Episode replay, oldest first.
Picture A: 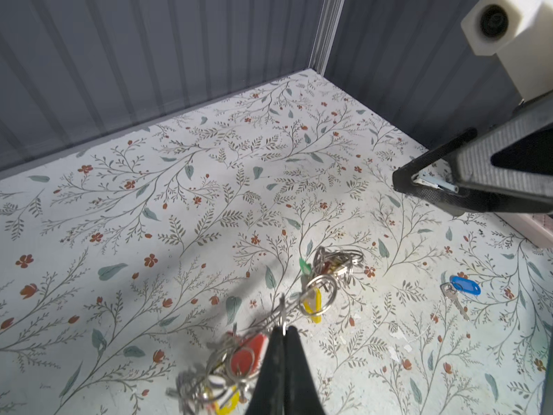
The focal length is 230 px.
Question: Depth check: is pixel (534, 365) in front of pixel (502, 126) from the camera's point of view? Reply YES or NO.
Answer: NO

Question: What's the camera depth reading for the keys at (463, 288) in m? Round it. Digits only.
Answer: 0.36

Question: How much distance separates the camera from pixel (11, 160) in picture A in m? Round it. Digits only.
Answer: 0.38

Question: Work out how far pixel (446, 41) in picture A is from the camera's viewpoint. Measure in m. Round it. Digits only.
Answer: 0.48

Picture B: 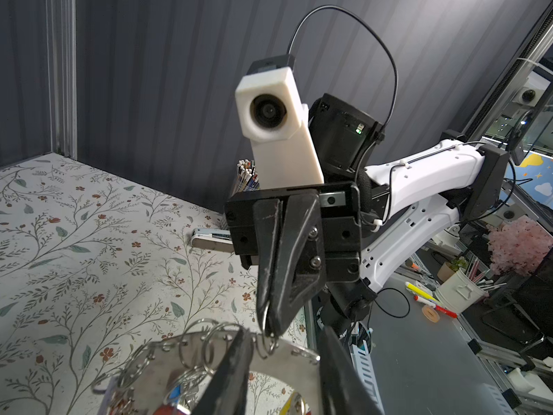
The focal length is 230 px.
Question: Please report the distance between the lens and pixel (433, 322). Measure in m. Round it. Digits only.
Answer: 0.66

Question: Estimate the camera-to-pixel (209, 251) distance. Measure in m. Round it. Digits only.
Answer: 0.56

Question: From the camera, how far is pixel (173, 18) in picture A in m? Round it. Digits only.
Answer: 0.41

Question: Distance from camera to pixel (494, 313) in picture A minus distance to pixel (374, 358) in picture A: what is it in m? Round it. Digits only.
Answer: 0.05

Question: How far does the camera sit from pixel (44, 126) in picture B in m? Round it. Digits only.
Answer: 0.61

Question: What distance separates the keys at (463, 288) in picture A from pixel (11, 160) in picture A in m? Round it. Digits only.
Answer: 0.74

